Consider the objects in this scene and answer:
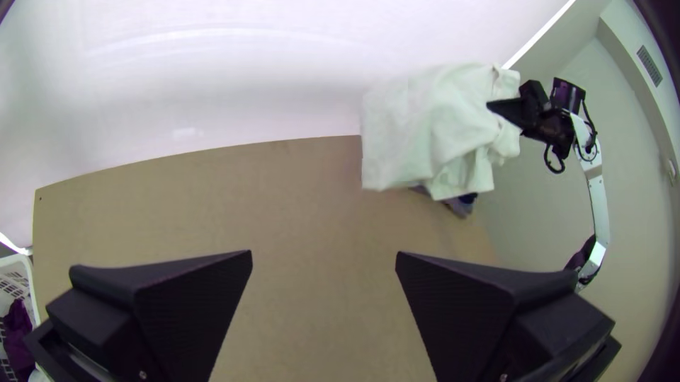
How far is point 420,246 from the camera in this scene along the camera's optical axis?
22.04 inches

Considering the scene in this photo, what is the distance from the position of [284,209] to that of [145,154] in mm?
313

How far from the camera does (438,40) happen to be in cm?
46.9

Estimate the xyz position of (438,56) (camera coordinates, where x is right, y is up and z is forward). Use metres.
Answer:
(0.314, 0.376, 0.531)

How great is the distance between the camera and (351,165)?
0.587m

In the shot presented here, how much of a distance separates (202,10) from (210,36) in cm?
5.0

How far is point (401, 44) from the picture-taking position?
1.481 feet

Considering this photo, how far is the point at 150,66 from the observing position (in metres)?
0.266

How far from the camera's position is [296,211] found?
47.2 cm

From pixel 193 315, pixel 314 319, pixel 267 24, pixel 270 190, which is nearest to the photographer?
pixel 193 315

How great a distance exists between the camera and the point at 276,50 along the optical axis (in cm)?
36.3

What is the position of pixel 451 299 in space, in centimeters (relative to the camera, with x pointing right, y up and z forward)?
(4.1, -3.3, 6.6)

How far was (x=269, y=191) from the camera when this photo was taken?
0.468m

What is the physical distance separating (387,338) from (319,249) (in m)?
0.233

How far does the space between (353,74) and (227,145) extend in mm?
316

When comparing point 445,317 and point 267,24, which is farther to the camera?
point 267,24

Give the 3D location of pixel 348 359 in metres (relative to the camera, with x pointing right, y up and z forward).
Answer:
(0.046, -0.298, 0.371)

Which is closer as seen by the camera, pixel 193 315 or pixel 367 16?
pixel 193 315

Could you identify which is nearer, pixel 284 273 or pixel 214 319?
pixel 214 319

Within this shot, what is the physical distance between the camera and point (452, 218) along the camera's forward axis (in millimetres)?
663

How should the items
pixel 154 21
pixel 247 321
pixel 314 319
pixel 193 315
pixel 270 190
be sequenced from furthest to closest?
pixel 270 190, pixel 314 319, pixel 247 321, pixel 154 21, pixel 193 315

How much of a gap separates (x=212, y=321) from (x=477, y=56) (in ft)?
2.896

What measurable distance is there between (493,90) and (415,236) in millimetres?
391
